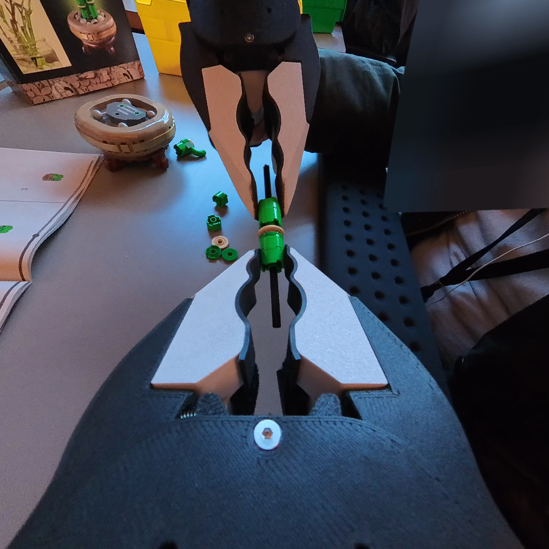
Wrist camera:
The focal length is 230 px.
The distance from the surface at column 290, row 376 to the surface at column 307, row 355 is 11.9 cm.
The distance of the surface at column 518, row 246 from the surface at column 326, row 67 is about 27.1 cm.
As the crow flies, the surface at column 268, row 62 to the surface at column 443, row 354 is 33.6 cm.
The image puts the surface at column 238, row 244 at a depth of 24.9 cm.
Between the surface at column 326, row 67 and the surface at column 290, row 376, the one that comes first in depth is the surface at column 290, row 376.
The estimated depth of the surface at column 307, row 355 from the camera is 7.2 cm.
